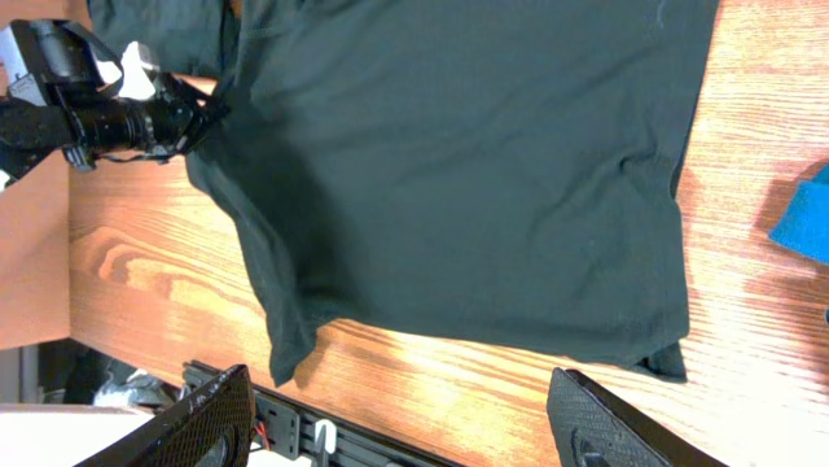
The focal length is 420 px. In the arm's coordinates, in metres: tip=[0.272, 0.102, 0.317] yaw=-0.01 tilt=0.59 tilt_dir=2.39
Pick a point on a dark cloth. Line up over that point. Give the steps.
Dark cloth: at (438, 161)
Going straight down, the gripper lands at: (567, 258)
Offset right in the image ~ -0.131 m
Offset up in the image ~ 0.095 m
Image right, in the arm's axes = (cos(yaw), sin(yaw)) = (cos(-0.01), sin(-0.01)) = (1.000, -0.010)
Image up, in the arm's axes = (-sin(yaw), cos(yaw)) = (0.010, 1.000)
Move = offset right * image right + offset up * image up = -0.131 * (1.000, -0.010) + 0.095 * (0.010, 1.000) = (-0.130, 0.096) m
Goal = tip + move = (0.272, 0.102) + (-0.130, 0.096) = (0.142, 0.198) m
Distance to move = sqrt((-0.130)**2 + 0.096**2) = 0.162 m
Lined up before the move (within 0.02 m)? 0.162 >= 0.02, so no
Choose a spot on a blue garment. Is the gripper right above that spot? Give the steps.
Blue garment: at (801, 231)
Going straight down, the gripper lands at: (567, 258)
Offset right in the image ~ 0.159 m
Offset up in the image ~ 0.030 m
Image right, in the arm's axes = (cos(yaw), sin(yaw)) = (cos(-0.01), sin(-0.01)) = (1.000, -0.010)
Image up, in the arm's axes = (-sin(yaw), cos(yaw)) = (0.010, 1.000)
Move = offset right * image right + offset up * image up = 0.159 * (1.000, -0.010) + 0.030 * (0.010, 1.000) = (0.159, 0.028) m
Goal = tip + move = (0.272, 0.102) + (0.159, 0.028) = (0.431, 0.130) m
Distance to move = sqrt(0.159**2 + 0.028**2) = 0.161 m
Lined up (within 0.02 m)? 0.161 >= 0.02, so no
